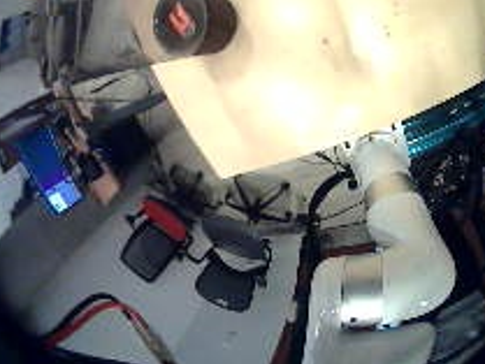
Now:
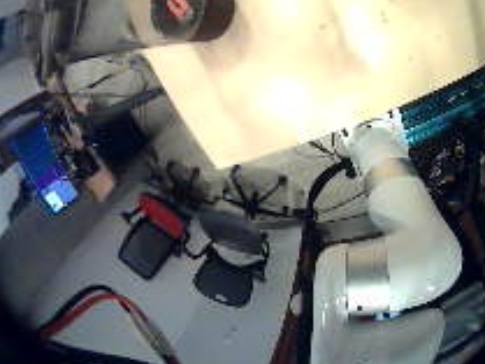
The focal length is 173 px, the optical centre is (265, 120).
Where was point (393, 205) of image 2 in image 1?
[392, 220]
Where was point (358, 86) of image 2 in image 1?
[361, 99]
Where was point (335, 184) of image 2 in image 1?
[336, 193]
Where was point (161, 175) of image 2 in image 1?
[164, 179]
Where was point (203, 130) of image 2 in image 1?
[206, 140]
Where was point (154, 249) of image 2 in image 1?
[156, 252]
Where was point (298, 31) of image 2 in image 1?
[301, 44]
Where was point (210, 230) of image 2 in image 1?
[212, 235]
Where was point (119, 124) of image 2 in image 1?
[123, 128]
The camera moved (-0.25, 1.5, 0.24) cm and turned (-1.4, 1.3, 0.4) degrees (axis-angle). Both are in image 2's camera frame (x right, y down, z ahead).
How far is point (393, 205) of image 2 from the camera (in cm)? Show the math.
In image 1: (392, 220)
Lens distortion: too large to triangulate
Depth by eye ≈ 17.2 cm
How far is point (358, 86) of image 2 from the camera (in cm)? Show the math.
In image 1: (361, 99)
Lens distortion: too large to triangulate
Depth by eye ≈ 27.7 cm
